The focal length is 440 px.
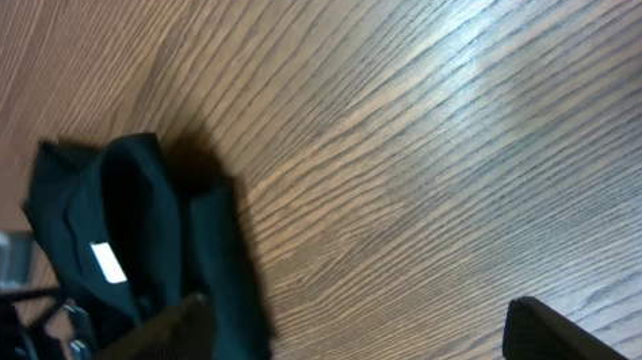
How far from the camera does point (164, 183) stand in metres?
0.305

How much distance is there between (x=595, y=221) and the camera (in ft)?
0.714

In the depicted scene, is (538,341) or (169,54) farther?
(169,54)

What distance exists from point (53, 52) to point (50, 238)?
0.151 meters

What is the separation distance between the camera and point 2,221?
51.8 cm

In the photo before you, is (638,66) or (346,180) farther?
(346,180)

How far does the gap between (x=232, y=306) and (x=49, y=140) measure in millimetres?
240

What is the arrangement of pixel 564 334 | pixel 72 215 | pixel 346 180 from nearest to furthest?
pixel 564 334 → pixel 346 180 → pixel 72 215

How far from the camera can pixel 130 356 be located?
0.068m

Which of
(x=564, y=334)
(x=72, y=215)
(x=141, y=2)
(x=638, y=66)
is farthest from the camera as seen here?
(x=72, y=215)

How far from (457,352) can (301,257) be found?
0.408 ft

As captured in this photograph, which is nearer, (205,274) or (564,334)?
(564,334)

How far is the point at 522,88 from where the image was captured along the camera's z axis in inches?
8.31

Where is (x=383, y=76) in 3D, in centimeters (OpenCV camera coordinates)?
(3.6, -5.9, 24.4)

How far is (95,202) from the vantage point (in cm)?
30.7

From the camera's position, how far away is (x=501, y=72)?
0.213m

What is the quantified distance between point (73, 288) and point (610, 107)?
0.384 metres

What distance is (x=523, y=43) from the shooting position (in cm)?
20.3

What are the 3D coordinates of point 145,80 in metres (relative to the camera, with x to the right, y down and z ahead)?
(-0.129, -0.074, 0.333)

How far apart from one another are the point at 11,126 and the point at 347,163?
354 mm

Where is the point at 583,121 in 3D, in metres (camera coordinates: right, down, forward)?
(0.128, -0.029, 0.203)

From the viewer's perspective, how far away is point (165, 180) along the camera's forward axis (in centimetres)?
30.5

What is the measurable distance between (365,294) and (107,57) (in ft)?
0.859
